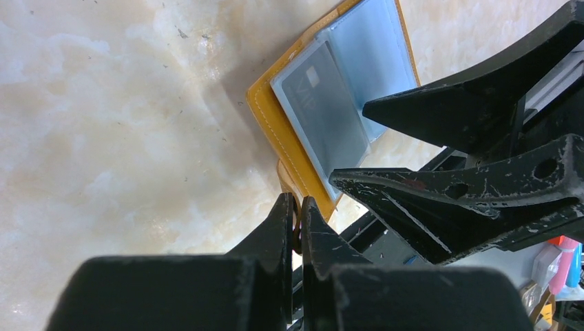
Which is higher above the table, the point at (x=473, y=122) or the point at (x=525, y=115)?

the point at (x=525, y=115)

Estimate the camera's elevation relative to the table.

about 6.4 inches

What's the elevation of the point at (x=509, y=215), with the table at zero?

about 4.9 inches

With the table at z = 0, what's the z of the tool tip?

about 2.0 inches

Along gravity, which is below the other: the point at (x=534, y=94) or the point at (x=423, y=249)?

the point at (x=423, y=249)

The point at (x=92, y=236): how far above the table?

about 0.0 inches

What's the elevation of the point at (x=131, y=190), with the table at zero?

about 0.0 inches

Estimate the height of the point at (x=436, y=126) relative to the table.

about 2.2 inches

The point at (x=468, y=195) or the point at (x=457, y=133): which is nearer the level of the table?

the point at (x=457, y=133)

